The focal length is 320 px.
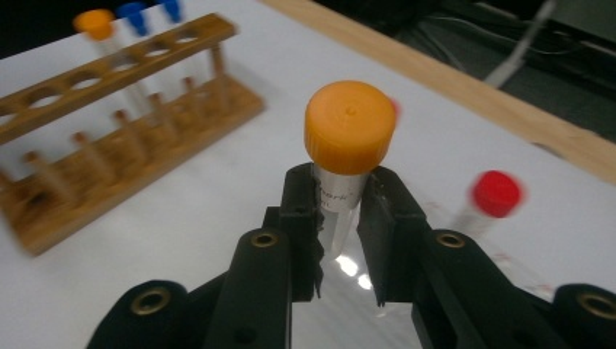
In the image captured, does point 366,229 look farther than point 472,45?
No

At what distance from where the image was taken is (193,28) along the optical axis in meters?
0.289

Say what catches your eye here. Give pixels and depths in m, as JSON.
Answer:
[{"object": "orange cap", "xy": [350, 127], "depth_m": 0.057}]

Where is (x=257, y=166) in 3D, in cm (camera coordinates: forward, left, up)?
(30.4, 4.8, 0.7)

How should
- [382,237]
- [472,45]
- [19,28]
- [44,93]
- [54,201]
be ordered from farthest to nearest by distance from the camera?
[472,45], [19,28], [54,201], [44,93], [382,237]

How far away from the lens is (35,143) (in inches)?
12.19

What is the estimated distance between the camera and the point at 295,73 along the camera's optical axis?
0.393 metres

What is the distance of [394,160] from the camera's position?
0.315 meters

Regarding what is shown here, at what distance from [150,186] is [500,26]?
2.034 meters

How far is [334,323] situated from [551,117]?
382 mm

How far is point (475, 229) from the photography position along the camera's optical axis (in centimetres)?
16.1

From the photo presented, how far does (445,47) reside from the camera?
160.2 centimetres

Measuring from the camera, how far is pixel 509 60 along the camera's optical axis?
4.791 feet

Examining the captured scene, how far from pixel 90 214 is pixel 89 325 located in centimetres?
8.5

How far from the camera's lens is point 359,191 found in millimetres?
88

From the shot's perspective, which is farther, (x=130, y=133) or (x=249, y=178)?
(x=249, y=178)

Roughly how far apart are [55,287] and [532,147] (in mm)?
451

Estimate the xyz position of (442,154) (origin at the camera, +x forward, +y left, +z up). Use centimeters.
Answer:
(32.4, -13.8, 2.0)
